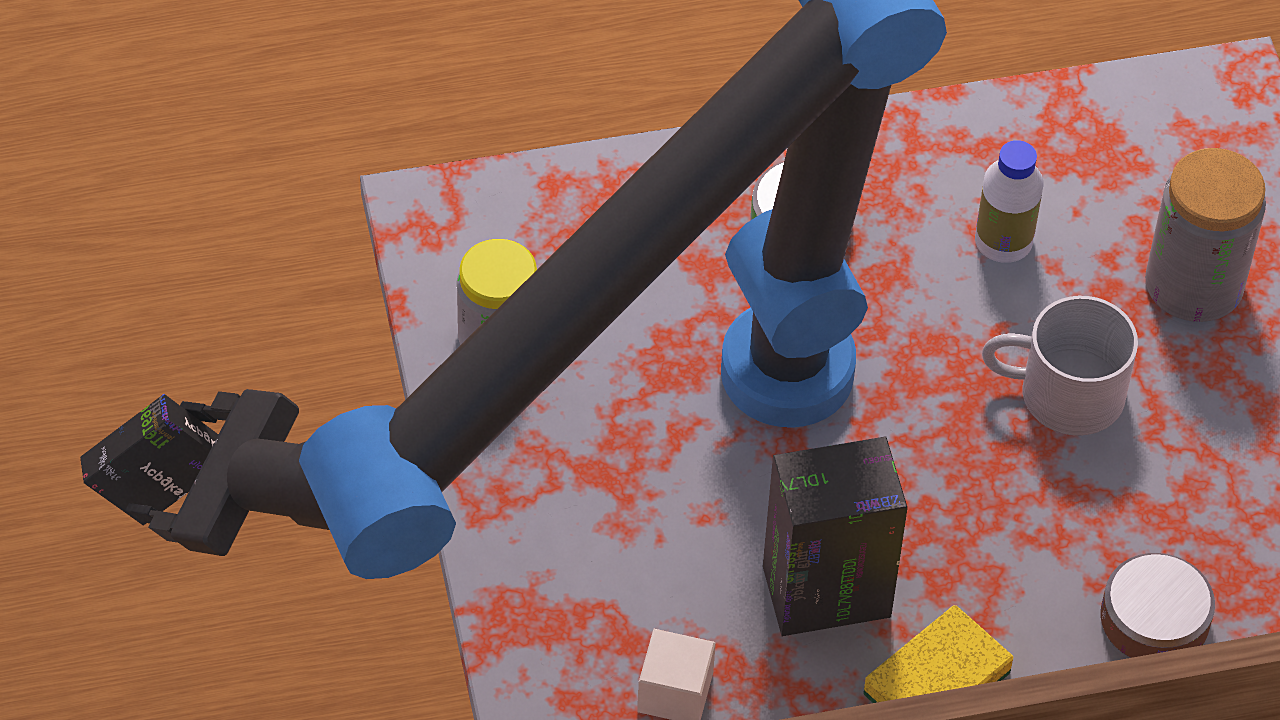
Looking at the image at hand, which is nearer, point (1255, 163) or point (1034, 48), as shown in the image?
point (1255, 163)

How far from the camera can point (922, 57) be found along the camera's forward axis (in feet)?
8.93

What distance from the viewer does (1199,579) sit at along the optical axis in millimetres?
2936

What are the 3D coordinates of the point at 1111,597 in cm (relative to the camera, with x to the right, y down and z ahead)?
(36.2, 18.2, 292.4)

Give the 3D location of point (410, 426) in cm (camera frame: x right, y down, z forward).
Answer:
(-15.8, 4.6, 261.5)

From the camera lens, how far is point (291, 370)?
4.03m

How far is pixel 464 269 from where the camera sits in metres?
3.02

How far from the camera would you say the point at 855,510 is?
2817mm

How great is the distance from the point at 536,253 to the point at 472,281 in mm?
146

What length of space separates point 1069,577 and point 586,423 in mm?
403

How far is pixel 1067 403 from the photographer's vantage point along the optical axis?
3.02m

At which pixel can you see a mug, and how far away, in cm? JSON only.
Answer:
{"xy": [1073, 364], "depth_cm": 308.7}

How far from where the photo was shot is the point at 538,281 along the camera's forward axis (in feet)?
8.69

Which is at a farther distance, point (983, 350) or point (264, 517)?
point (264, 517)

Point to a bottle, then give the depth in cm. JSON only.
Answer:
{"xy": [1009, 204], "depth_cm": 308.5}

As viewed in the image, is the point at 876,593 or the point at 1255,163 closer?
the point at 876,593

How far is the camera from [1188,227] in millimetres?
3024

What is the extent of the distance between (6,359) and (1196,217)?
1511 mm

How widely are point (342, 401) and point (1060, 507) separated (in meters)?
1.19
